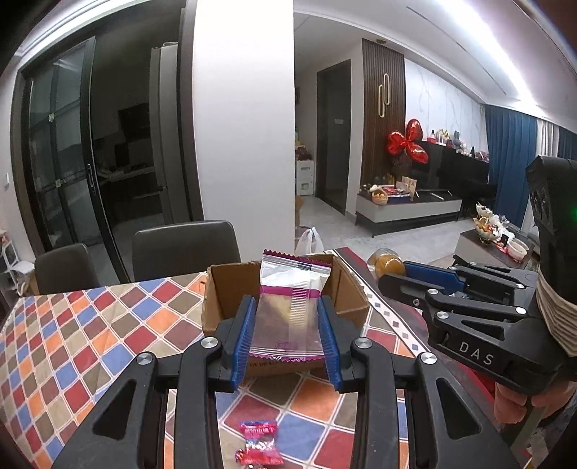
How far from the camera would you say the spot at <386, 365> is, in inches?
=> 2.4 inches
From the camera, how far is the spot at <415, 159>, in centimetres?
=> 206.3 centimetres
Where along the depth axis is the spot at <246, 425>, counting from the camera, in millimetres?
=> 249 millimetres
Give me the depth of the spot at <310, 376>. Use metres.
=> 0.337 metres
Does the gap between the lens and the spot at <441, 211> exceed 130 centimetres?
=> yep
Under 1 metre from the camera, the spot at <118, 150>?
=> nope
